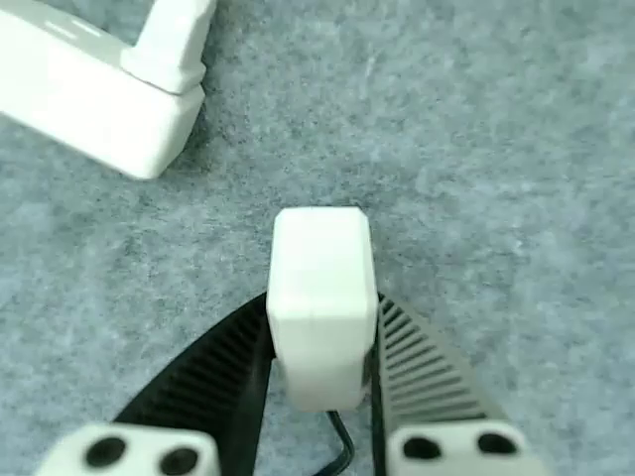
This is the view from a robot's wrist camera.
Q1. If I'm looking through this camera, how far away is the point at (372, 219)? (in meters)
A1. I'd estimate 0.133 meters.

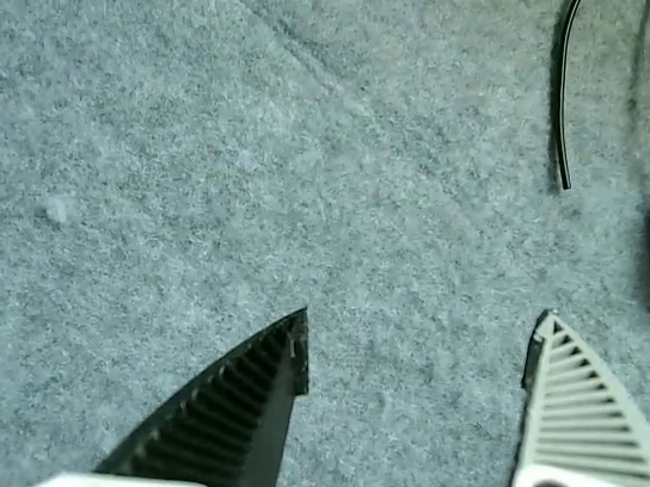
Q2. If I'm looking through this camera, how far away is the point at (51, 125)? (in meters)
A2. I'd estimate 0.221 meters.

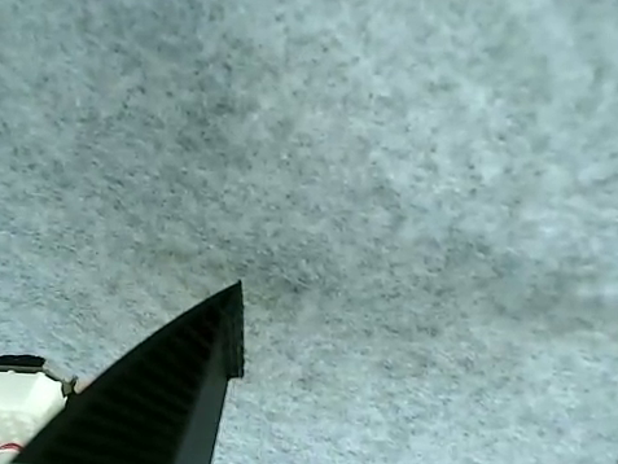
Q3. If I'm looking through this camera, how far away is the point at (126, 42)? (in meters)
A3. I'd estimate 0.105 meters.

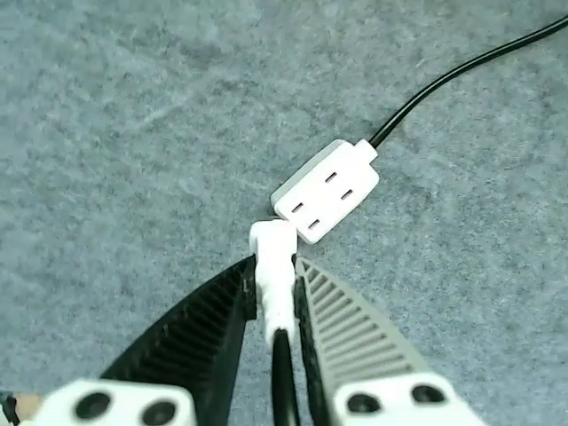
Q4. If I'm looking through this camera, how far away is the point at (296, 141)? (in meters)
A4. I'd estimate 0.202 meters.

